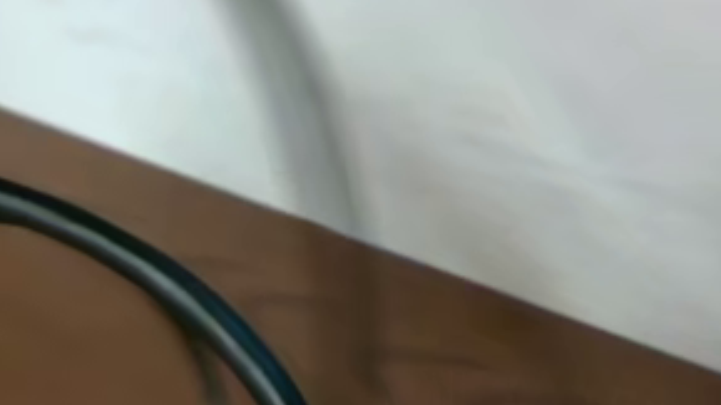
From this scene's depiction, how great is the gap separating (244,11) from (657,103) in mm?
293

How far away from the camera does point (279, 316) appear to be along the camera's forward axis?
2.094 feet

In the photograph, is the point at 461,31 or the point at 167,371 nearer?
the point at 461,31

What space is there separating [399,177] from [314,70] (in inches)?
3.99

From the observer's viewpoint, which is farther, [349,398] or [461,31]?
[349,398]

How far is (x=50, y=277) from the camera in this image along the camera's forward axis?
2.266 feet

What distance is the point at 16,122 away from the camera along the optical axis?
865mm

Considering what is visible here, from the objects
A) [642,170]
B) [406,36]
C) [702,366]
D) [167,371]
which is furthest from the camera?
[167,371]

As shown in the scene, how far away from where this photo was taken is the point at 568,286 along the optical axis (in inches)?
23.34

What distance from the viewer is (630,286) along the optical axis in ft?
1.84

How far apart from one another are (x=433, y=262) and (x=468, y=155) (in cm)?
12.4

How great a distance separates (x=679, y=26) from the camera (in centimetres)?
42.8

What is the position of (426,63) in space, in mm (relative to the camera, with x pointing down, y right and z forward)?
(-89, 42, 531)

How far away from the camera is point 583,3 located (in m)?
0.45

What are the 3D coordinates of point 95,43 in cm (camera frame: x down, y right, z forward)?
(-14.0, -23.4, 71.5)

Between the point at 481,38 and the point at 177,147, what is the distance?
35.5 centimetres

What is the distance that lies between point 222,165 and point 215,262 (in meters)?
0.09

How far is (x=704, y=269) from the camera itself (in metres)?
0.52

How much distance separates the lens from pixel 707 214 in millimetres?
490

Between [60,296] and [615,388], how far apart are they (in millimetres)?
451

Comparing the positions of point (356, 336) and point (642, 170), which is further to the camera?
point (356, 336)

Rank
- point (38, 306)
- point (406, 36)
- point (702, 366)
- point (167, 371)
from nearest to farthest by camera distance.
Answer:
point (406, 36) < point (702, 366) < point (167, 371) < point (38, 306)

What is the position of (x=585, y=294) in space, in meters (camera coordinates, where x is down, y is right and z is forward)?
(0.068, 0.164, 0.589)
